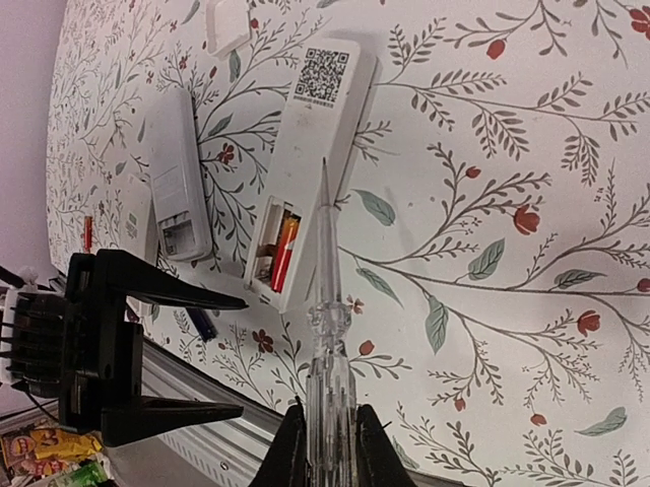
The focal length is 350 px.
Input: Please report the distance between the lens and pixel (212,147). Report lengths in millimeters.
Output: 234
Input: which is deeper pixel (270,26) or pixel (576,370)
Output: pixel (270,26)
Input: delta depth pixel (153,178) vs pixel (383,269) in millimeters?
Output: 75
